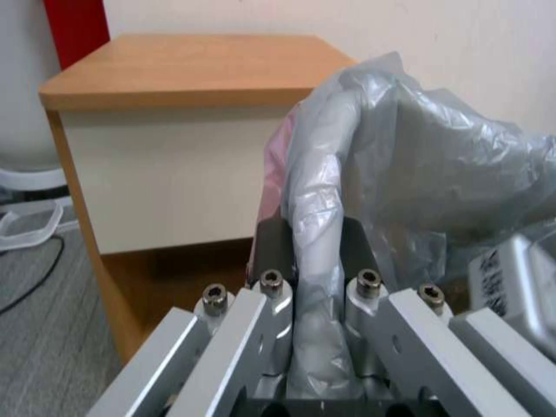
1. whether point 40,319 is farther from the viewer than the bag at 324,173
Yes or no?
yes
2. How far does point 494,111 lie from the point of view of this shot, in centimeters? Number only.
83.5
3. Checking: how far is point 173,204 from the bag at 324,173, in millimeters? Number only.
307
